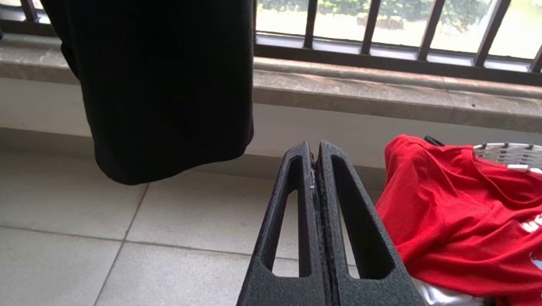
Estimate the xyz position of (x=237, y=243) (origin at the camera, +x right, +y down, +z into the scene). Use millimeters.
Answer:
(-80, 209, 935)

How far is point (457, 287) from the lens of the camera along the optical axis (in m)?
0.460

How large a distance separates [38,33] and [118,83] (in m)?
0.838

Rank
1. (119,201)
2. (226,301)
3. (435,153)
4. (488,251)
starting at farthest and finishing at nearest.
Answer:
1. (119,201)
2. (226,301)
3. (435,153)
4. (488,251)

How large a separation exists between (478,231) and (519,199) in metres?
0.177

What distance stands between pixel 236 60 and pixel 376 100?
2.091 feet

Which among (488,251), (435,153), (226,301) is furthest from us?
(226,301)

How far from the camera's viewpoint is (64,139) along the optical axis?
1090mm

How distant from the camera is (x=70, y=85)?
0.971m

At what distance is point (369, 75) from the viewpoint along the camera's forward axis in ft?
3.131

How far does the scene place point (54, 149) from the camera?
1121mm

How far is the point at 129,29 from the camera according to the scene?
29.5 centimetres

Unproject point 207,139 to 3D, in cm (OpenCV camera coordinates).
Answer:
(-5.6, -1.1, 36.0)

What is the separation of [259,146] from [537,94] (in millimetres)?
662

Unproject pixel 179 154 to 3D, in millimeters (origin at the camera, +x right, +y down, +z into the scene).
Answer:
(-81, 1, 361)

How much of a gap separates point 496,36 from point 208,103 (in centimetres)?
84.5

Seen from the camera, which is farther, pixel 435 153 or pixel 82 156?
pixel 82 156

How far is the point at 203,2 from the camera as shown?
294 mm

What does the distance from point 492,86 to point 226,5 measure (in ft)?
2.763

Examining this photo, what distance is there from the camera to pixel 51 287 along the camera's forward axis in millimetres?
836

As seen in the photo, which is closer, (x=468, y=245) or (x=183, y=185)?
(x=468, y=245)

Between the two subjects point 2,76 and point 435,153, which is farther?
point 2,76

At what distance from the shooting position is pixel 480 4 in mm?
882
